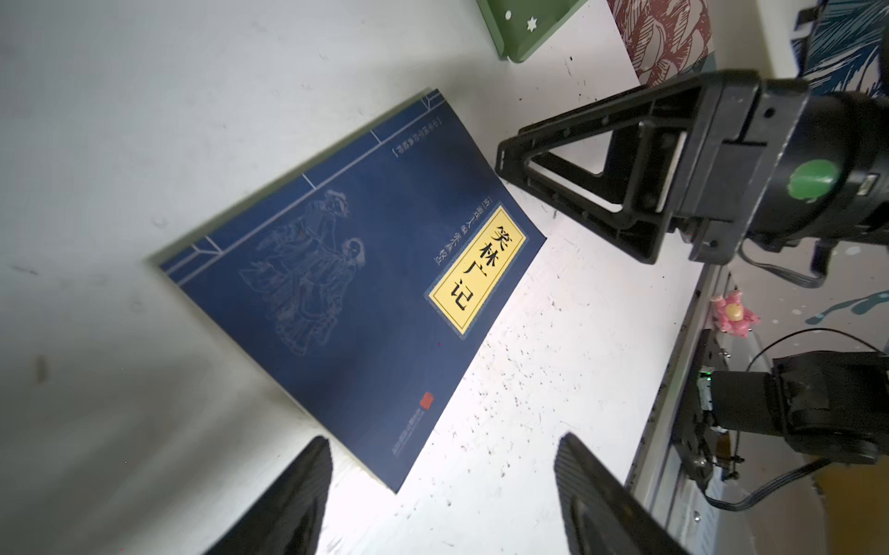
Would the yellow label at pixel column 461, row 292 go between two walls 70 mm apart? Format: JSON
=> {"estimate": true}
Work out which of the angled navy book at pixel column 359, row 278 and the yellow label at pixel column 461, row 292 is closer to the camera. Format: JSON
=> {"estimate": "angled navy book"}
